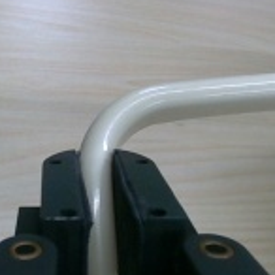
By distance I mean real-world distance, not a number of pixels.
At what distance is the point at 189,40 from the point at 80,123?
5.75 inches

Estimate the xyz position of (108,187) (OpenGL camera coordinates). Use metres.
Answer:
(-0.007, -0.011, -0.093)

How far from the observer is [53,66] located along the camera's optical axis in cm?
32.3

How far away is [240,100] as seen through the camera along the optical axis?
0.11 m

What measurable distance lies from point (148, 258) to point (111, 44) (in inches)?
11.86

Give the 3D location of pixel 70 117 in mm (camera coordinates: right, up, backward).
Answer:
(-50, 15, -301)

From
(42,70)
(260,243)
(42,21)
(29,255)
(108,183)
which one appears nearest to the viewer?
(29,255)

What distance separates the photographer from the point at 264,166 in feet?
1.10

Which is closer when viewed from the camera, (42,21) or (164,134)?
(164,134)

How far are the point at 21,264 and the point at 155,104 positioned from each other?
0.06m

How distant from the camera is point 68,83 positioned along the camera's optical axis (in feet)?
1.04

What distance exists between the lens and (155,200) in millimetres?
80

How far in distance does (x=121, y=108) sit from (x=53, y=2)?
29.2cm

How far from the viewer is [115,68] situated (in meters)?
0.34

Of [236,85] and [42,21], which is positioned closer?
[236,85]

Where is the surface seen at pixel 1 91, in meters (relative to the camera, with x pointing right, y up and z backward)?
(-0.102, 0.035, -0.294)

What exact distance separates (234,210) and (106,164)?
22.4 centimetres

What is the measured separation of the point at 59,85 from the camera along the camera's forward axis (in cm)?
31.4

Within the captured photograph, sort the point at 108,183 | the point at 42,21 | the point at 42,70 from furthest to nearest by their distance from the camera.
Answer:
the point at 42,21 → the point at 42,70 → the point at 108,183

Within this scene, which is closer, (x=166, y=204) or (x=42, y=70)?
(x=166, y=204)

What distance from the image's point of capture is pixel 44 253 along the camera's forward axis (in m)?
0.07

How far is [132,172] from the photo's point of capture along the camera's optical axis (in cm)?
9.1

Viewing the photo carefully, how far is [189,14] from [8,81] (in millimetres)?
197
